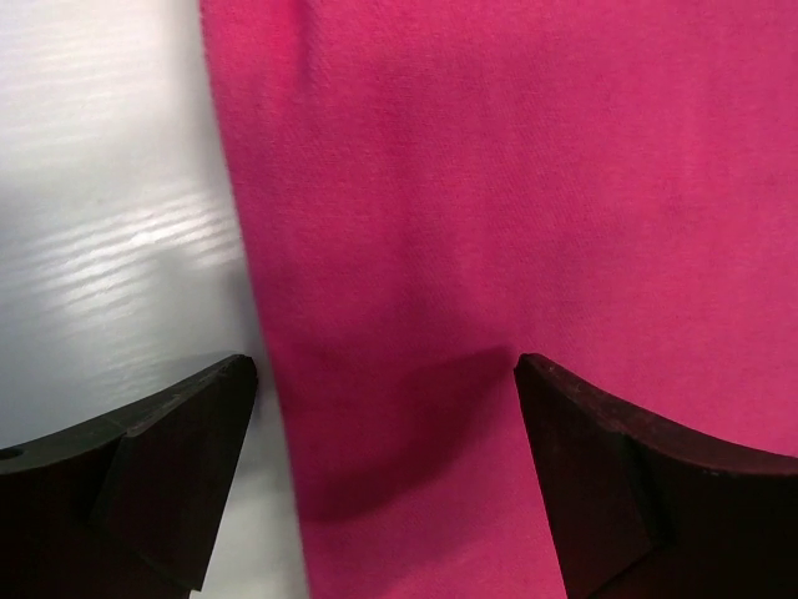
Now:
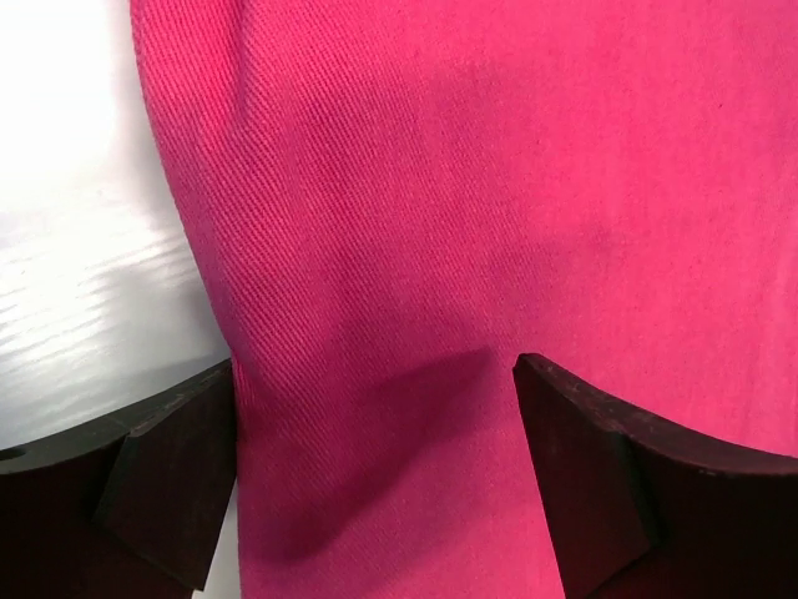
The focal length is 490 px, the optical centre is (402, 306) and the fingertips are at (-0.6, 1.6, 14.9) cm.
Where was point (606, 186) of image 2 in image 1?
[682, 144]
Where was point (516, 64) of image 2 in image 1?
[589, 14]
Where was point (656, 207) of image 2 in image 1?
[738, 166]
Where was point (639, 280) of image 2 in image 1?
[714, 245]
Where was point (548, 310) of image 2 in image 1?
[615, 277]
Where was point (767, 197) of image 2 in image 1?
out of view
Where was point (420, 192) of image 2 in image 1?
[484, 154]
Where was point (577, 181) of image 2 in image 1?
[650, 140]
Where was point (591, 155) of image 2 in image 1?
[666, 111]
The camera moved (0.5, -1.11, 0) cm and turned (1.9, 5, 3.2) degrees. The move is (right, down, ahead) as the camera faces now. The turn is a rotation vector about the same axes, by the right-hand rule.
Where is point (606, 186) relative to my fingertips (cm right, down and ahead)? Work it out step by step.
Match in image 1: (682, 144)
Lens distortion: small
With the camera's turn undone = (682, 144) rotated by (-1.9, -5, -3.2) degrees = (617, 155)
Disparity in y = 155 - 186 = -31 px
Pixels from centre = 155 - 306 = -151 px
Depth = (focal length * move down - pixels from centre * move ahead) / disparity = (490 * (-1.11) - (-151) * 0) / (-31) = (-543.9 - 0) / (-31) = -543.9 / (-31) = 17.5 cm
Right of the camera = (x - centre x) * depth / focal length = (606 - 402) * 17.5 / 490 = 7.3 cm
Down from the camera = (y - centre y) * depth / focal length = (186 - 306) * 17.5 / 490 = -4.3 cm
From the fingertips = (right, down, depth) - fingertips = (7.3, -4.3, 17.5) - (-0.6, 1.6, 14.9) = (7.9, -5.9, 2.6) cm
Would closing now pinch that exact spot? no
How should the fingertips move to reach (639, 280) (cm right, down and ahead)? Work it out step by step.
Match in image 1: (714, 245)
Lens distortion: small
With the camera's turn undone = (714, 245) rotated by (-1.9, -5, -3.2) degrees = (653, 249)
Disparity in y = 249 - 280 = -31 px
Pixels from centre = 249 - 306 = -57 px
Depth = (focal length * move down - pixels from centre * move ahead) / disparity = (490 * (-1.11) - (-57) * 0) / (-31) = (-543.9 - 0) / (-31) = -543.9 / (-31) = 17.5 cm
Right of the camera = (x - centre x) * depth / focal length = (639 - 402) * 17.5 / 490 = 8.5 cm
Down from the camera = (y - centre y) * depth / focal length = (280 - 306) * 17.5 / 490 = -0.9 cm
From the fingertips = (right, down, depth) - fingertips = (8.5, -0.9, 17.5) - (-0.6, 1.6, 14.9) = (9.1, -2.5, 2.6) cm
Would closing now pinch that exact spot? no
